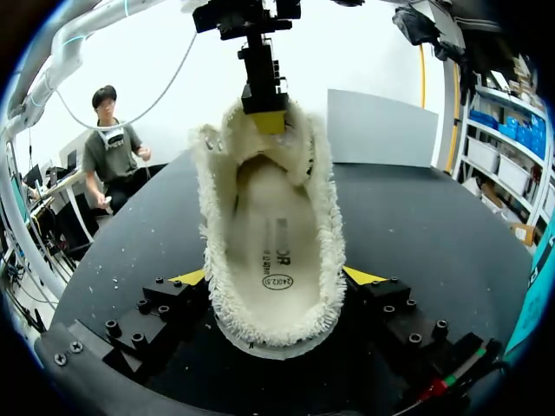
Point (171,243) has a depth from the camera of 6 inches.
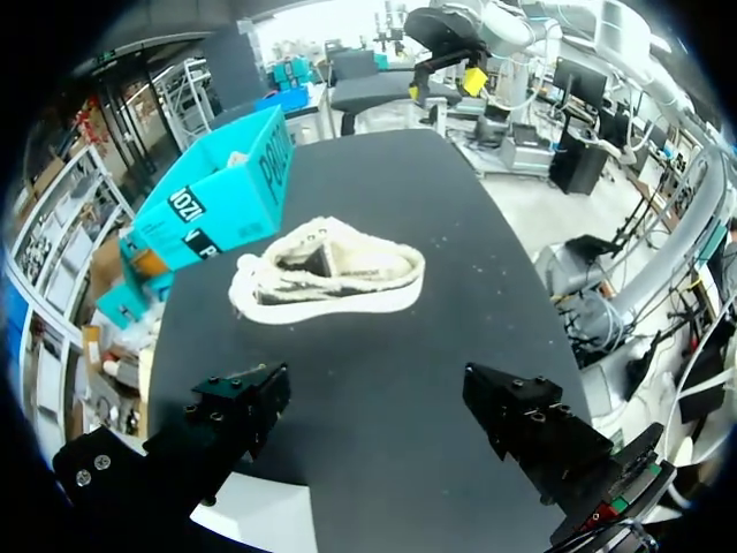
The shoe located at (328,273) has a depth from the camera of 10 inches.
